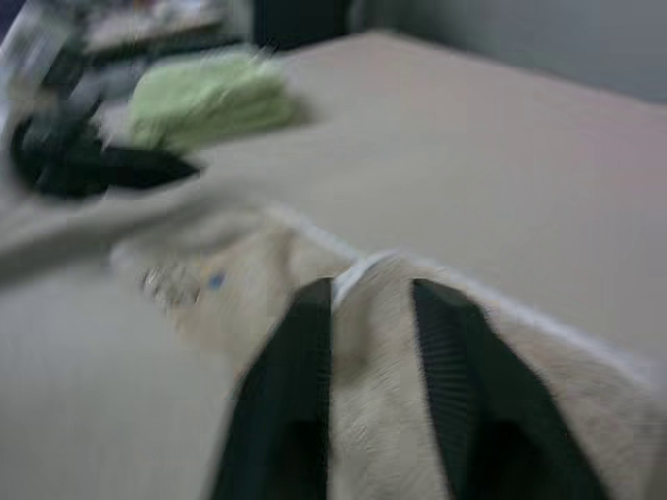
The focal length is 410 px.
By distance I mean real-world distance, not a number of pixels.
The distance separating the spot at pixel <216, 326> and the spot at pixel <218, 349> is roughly 1.5 centimetres.
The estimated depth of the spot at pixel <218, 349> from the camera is 22.0 centimetres.
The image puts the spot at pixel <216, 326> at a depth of 22.9 centimetres.
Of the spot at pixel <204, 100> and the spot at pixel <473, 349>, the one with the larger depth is the spot at pixel <204, 100>.
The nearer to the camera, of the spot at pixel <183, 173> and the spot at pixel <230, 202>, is the spot at pixel <183, 173>.
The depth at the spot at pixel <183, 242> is 29.3 centimetres.
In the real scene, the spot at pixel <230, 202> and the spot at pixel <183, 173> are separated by 5.5 centimetres, point to point.
